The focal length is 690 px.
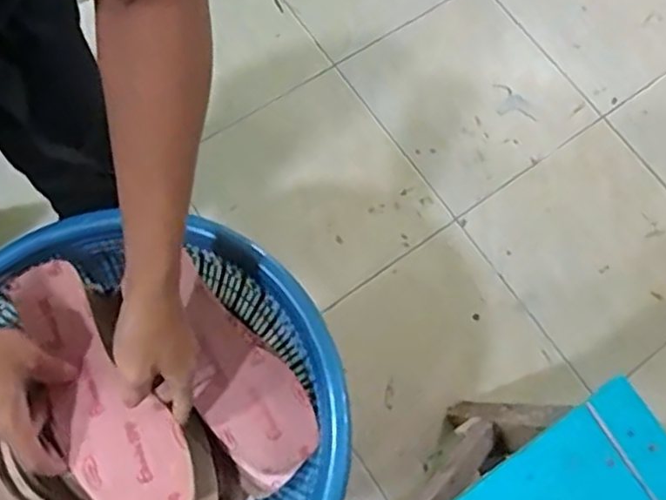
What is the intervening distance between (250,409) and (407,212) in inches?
28.09

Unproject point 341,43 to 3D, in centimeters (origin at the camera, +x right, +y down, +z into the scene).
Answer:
(1.8, -42.3, 136.1)

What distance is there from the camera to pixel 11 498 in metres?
0.578

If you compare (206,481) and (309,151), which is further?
(309,151)

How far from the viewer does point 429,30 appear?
1.376m

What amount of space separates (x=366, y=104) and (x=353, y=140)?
0.082m

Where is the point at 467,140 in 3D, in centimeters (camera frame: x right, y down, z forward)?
(26.0, -21.5, 132.2)

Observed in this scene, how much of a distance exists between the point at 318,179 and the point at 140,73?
2.880 ft

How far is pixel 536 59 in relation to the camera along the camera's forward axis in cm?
138.9

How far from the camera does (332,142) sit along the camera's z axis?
4.265 feet

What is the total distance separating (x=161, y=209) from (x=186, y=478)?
0.799ft

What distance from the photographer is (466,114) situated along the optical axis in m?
1.335

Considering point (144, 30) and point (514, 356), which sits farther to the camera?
point (514, 356)

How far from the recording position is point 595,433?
622mm

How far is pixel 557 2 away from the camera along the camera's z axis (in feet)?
4.768

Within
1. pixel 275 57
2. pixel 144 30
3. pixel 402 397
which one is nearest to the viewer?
pixel 144 30

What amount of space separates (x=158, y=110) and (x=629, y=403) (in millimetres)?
473

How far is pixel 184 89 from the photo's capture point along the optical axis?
42.5cm

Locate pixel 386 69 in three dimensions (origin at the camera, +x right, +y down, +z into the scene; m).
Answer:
(0.108, -0.364, 1.345)

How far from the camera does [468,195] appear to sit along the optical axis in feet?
4.238

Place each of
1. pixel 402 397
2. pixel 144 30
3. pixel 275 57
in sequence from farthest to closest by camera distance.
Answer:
1. pixel 275 57
2. pixel 402 397
3. pixel 144 30

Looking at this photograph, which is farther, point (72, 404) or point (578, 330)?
point (578, 330)

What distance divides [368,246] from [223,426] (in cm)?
68.0
